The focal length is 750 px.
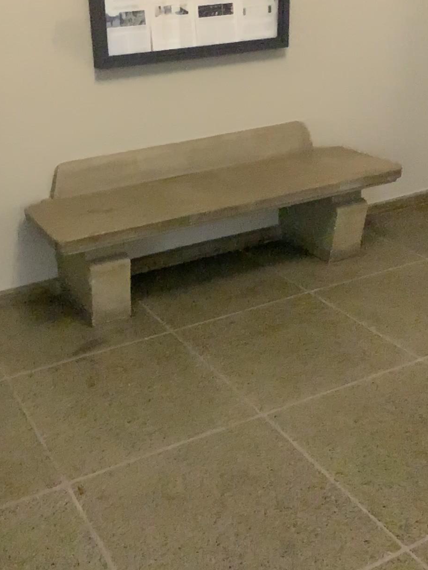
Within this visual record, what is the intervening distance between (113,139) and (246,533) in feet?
6.34

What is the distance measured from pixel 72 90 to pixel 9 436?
151cm

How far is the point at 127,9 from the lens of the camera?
313cm

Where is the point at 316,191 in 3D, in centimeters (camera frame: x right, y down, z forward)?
(46, -42, 333)

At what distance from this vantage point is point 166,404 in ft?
8.47

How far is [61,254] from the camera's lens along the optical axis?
299cm

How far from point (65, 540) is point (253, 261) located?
6.37 ft

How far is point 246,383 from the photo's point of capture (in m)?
2.69

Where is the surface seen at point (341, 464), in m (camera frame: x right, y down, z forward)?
(0.38, 0.54, 2.28)

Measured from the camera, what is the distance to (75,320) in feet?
10.4

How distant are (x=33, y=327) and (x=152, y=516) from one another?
1284 mm

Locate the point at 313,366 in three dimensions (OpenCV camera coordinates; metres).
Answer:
(0.37, 0.30, 2.79)

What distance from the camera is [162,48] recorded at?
3.27 metres

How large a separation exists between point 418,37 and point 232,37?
1.12 metres

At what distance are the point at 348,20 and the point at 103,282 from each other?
1827 millimetres

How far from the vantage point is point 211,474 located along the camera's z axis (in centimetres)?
224

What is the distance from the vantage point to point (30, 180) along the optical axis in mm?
3203

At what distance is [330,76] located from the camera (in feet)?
12.3
